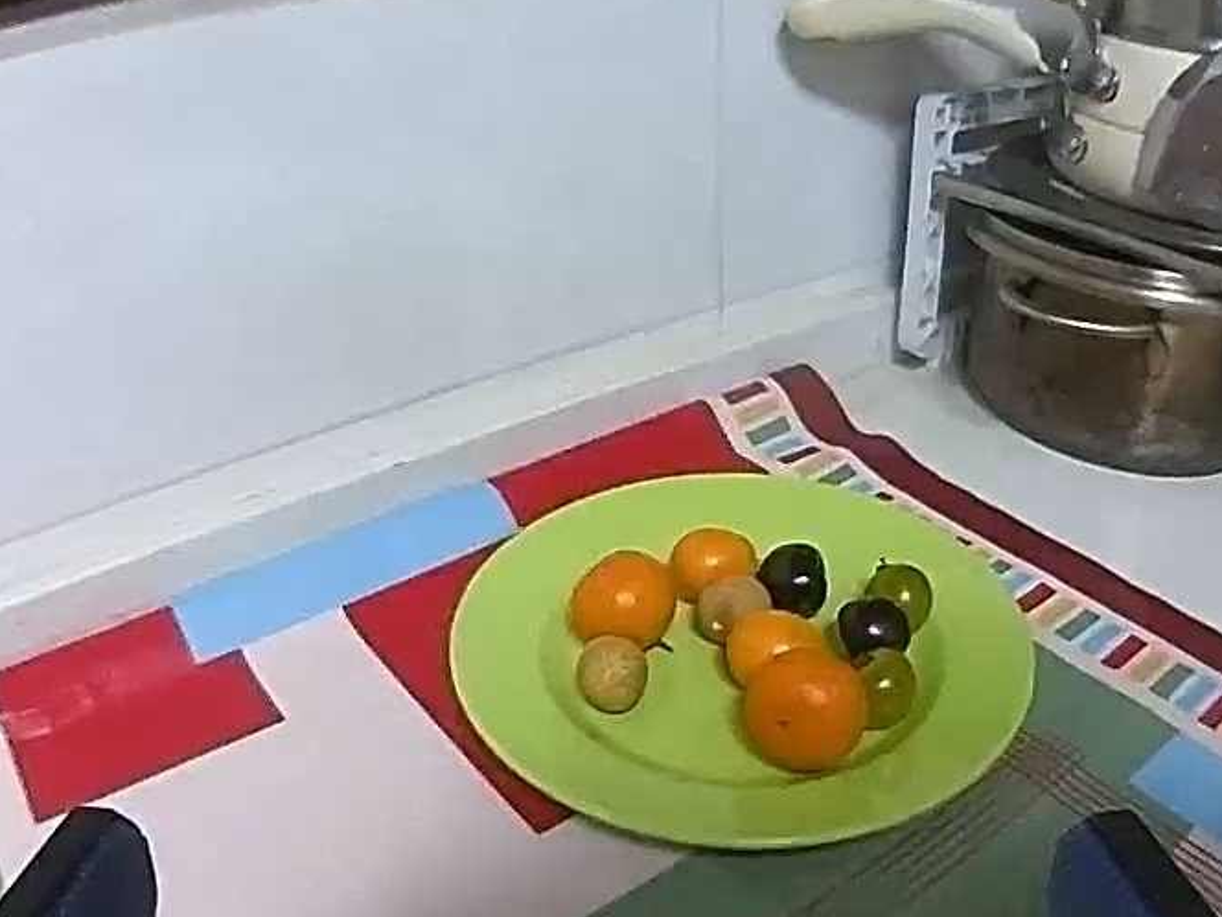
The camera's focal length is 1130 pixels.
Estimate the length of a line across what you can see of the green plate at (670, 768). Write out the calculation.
Real size ≈ 21.5 cm
Edges: (451, 662), (1033, 662)
Size in pixels = 1033 − 451 = 582 px
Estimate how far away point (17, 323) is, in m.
0.376
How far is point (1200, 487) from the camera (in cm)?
53.3
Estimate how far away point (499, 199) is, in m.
0.480
